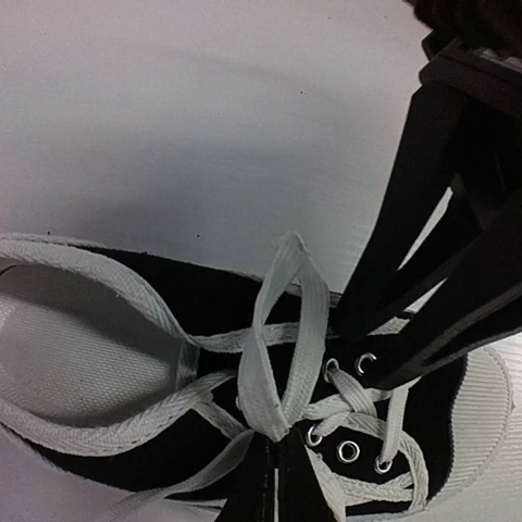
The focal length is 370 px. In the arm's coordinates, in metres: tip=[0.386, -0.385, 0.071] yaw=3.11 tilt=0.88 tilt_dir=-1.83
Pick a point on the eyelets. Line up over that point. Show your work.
Eyelets: pixel (314, 438)
Where the gripper would land: (239, 431)
Gap right in the picture ≈ 0.018 m
Gap up in the picture ≈ 0.000 m
Picture right, in the arm's axes = (cos(yaw), sin(yaw)) = (cos(3.11), sin(3.11)) = (-1.000, 0.032)
Picture up, in the arm's axes = (-sin(yaw), cos(yaw)) = (-0.032, -1.000)
Move = gap right * picture right + gap up * picture up = 0.018 * (-1.000, 0.032) + 0.000 * (-0.032, -1.000) = (-0.018, 0.001) m
Goal = tip + move = (0.386, -0.385) + (-0.018, 0.001) = (0.368, -0.384) m
Length of the move = sqrt((-0.018)^2 + 0.001^2) = 0.018 m
Lined up to begin with (within 0.02 m)? 0.018 < 0.02, so yes
